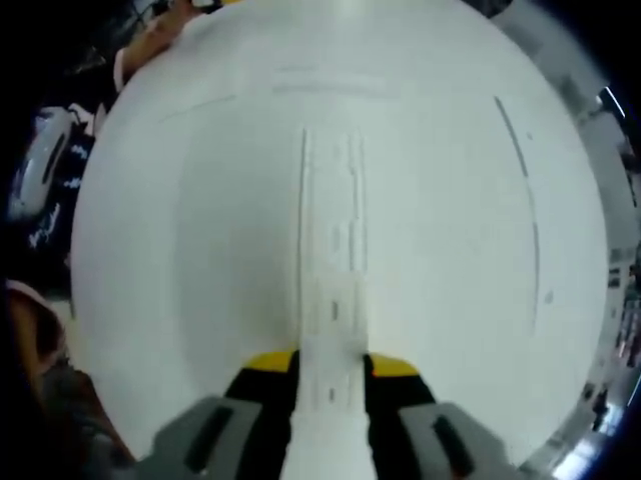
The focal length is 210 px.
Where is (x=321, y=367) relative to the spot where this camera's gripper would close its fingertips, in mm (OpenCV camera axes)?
(-15, 6, -25)

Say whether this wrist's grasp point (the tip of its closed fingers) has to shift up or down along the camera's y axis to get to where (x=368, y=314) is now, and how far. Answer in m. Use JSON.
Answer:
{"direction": "up", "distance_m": 0.022}

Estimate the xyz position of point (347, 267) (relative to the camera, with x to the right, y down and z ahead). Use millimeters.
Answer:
(10, 7, 113)

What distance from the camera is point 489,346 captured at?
115 mm

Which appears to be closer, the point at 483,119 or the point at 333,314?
the point at 333,314

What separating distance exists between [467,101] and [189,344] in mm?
309

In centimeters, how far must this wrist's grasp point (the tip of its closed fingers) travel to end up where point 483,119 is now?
23.0

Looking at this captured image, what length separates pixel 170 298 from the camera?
0.11m

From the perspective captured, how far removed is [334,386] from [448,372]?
0.268ft

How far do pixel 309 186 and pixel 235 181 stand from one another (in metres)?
0.05

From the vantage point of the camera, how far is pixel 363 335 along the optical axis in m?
0.11

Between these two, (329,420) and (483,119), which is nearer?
(329,420)

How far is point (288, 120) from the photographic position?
0.394 ft

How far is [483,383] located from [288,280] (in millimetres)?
176

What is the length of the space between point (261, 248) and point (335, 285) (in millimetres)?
46

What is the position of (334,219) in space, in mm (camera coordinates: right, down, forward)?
(3, -19, 115)

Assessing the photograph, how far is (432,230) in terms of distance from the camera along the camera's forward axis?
118mm

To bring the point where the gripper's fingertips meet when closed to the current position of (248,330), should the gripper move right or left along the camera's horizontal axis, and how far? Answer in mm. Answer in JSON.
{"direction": "left", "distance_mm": 57}

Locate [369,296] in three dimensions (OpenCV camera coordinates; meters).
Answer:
(0.023, 0.023, 0.114)

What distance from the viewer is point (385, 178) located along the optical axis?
0.12 meters

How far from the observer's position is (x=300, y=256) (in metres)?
0.11

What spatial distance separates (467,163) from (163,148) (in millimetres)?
241

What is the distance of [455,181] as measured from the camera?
121 millimetres

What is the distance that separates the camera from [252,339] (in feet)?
0.36
